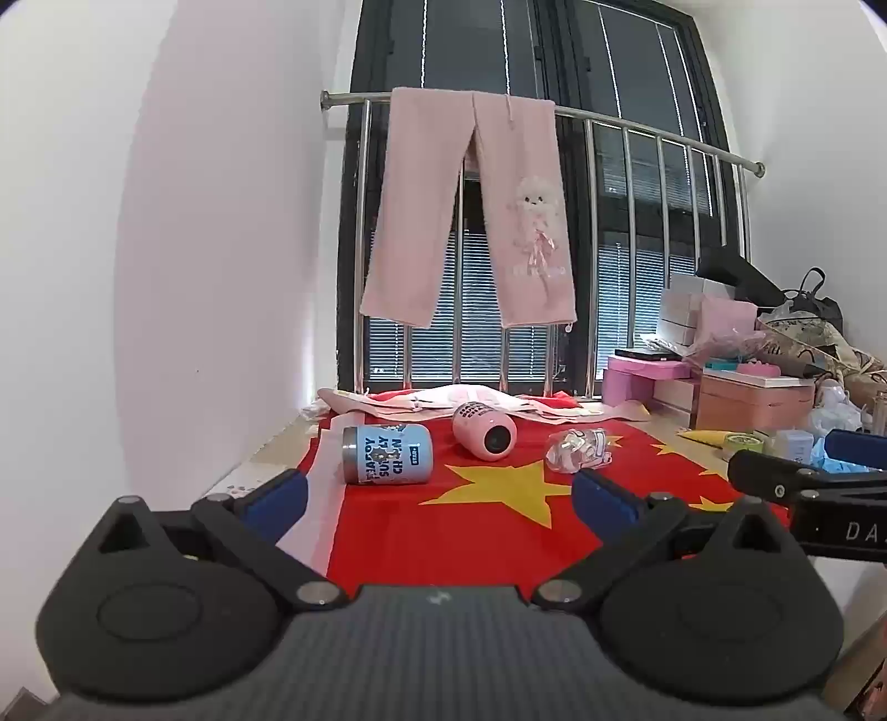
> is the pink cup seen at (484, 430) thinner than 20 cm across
Yes
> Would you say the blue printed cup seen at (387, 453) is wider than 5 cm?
Yes
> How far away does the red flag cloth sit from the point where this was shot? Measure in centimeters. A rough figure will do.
40 cm
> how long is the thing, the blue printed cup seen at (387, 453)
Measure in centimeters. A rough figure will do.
11 cm
